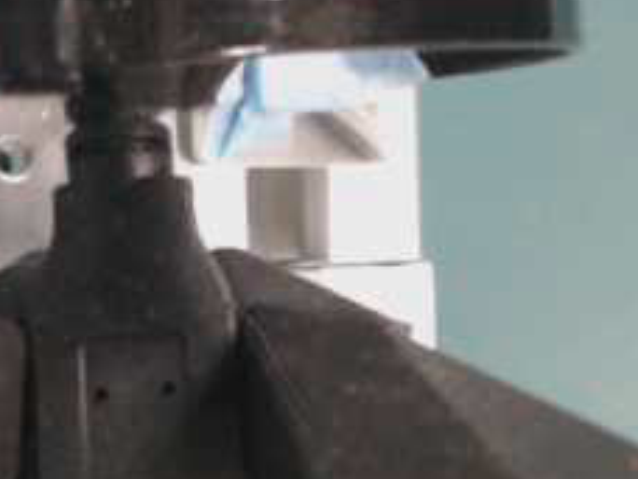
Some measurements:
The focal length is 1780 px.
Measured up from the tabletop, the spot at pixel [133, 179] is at 8 cm.
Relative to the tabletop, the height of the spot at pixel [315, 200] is 3 cm.
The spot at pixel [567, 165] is 0 cm above the tabletop.
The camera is 20 cm above the tabletop.
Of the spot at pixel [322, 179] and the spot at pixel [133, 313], the spot at pixel [133, 313] is higher.
